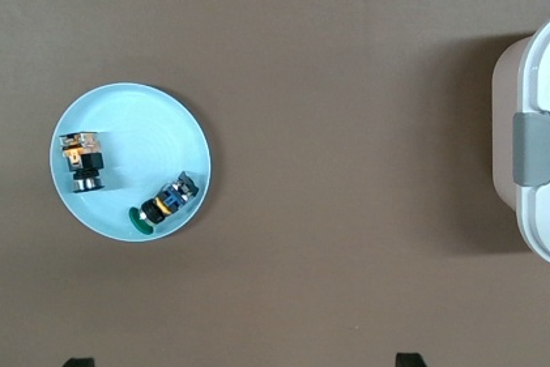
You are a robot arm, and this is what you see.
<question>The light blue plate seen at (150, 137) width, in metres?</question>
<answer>About 0.187 metres.</answer>
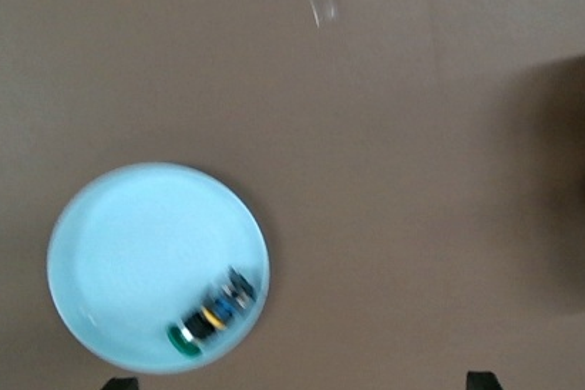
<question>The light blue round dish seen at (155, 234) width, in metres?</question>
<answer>About 0.188 metres.</answer>
